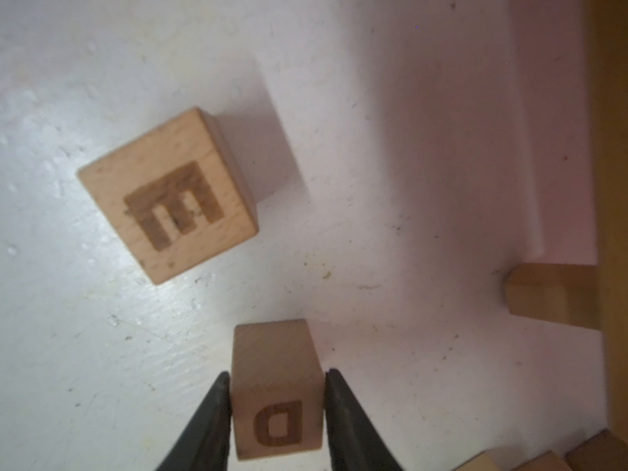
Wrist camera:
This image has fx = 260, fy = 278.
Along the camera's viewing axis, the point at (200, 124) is 5.4 centimetres out.
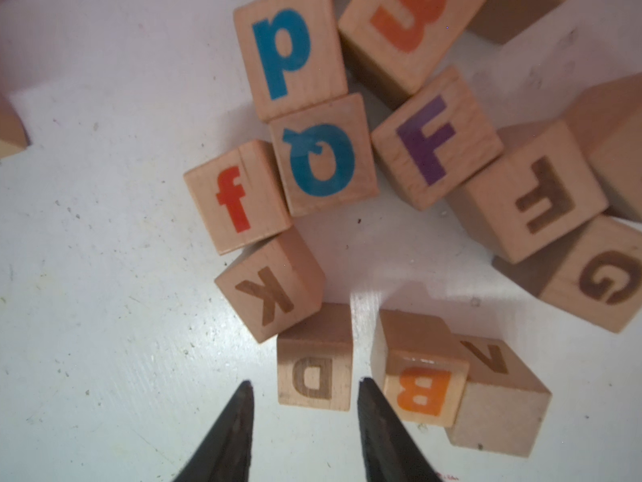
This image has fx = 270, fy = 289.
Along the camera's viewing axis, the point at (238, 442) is 7.4 centimetres out.
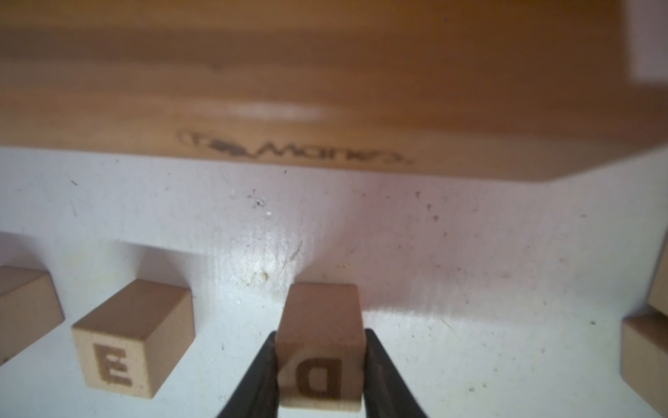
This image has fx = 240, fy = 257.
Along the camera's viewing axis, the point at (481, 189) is 9.0 centimetres out.
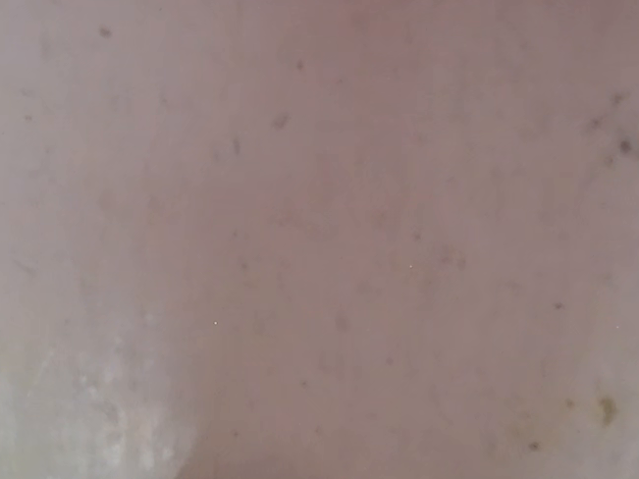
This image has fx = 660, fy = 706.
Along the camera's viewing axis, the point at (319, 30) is 7.8 centimetres out.
